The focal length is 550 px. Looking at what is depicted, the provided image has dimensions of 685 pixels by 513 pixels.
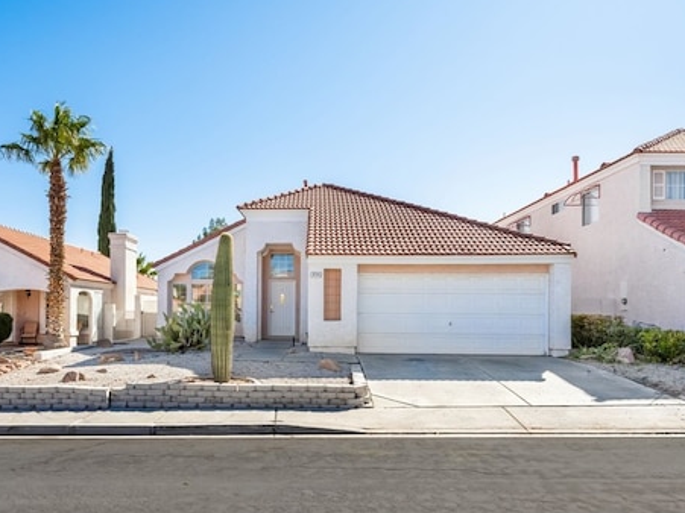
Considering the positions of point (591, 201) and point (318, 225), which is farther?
point (591, 201)

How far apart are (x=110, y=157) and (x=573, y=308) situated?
102 ft

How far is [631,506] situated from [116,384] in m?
9.15

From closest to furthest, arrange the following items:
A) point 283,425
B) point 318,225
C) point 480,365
point 283,425, point 480,365, point 318,225

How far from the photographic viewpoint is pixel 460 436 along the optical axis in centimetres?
878

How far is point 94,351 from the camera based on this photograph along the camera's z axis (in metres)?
18.2

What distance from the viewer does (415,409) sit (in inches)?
404

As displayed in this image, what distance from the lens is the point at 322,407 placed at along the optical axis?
1019 cm

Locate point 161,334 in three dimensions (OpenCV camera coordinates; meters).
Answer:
(-5.51, 2.36, 16.80)

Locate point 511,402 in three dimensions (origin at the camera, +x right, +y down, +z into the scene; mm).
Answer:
(3245, 2808, 10815)

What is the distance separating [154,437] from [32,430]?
79.9 inches

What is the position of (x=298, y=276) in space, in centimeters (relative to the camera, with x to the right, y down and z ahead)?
(-158, 71, 1963)

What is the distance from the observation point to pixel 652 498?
6231 mm

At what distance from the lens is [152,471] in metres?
6.95

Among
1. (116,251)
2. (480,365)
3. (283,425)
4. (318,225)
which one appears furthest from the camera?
(116,251)

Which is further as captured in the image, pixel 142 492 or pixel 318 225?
pixel 318 225

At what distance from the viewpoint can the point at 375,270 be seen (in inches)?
660

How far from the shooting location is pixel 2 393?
10.1 metres

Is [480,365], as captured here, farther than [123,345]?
No

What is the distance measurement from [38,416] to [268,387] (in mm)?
3912

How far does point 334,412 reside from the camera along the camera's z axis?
10042 millimetres

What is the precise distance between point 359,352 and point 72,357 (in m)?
8.47

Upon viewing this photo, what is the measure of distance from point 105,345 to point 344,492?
58.9ft
